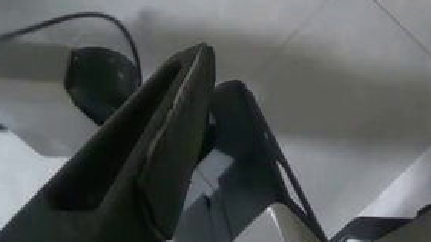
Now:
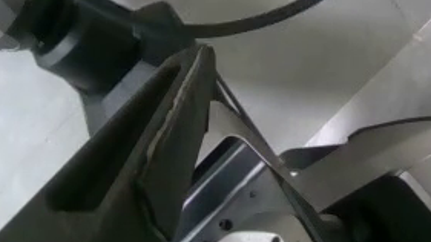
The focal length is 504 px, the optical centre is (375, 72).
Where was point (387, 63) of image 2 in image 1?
out of view
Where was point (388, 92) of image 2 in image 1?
out of view
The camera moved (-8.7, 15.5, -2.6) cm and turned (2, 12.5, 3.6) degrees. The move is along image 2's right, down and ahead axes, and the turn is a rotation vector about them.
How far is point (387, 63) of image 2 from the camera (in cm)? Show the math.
In image 1: out of view, so can't triangulate
Depth: about 98.3 cm
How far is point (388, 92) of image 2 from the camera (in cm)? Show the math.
In image 1: out of view, so can't triangulate
Depth: about 98.6 cm
